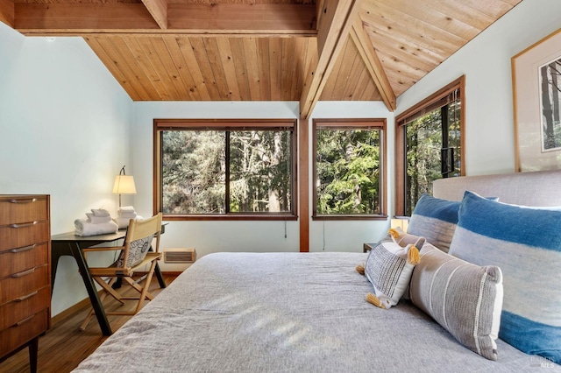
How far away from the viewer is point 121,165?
10.2ft

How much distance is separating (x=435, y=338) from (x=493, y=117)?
63.4 inches

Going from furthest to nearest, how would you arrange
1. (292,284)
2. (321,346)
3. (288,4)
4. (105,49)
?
(105,49), (288,4), (292,284), (321,346)

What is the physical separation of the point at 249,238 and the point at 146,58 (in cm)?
240

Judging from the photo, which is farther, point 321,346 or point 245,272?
point 245,272

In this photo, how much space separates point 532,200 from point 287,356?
1374mm

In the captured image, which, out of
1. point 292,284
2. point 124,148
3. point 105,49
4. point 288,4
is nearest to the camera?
point 292,284

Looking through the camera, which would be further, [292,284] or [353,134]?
[353,134]

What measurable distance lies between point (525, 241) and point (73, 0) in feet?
10.6

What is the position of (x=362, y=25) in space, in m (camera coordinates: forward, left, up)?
(2.30, -0.76, 1.49)

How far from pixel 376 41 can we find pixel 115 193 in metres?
3.22

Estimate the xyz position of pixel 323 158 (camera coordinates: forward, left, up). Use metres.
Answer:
(3.37, -0.59, 0.37)

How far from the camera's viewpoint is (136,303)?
2.54 meters

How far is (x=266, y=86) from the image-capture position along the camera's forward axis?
309 centimetres

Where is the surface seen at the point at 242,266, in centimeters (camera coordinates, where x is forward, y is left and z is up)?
(165, 25, -53)

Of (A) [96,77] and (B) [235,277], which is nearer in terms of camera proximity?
(B) [235,277]

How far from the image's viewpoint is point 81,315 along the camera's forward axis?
7.47 feet

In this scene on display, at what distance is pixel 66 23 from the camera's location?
1971 mm

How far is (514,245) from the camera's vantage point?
0.84 meters

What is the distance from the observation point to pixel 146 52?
2.62 metres

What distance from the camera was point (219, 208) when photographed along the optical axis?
3385 millimetres

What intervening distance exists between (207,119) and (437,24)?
2.61 metres

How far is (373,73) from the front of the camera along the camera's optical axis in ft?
9.25
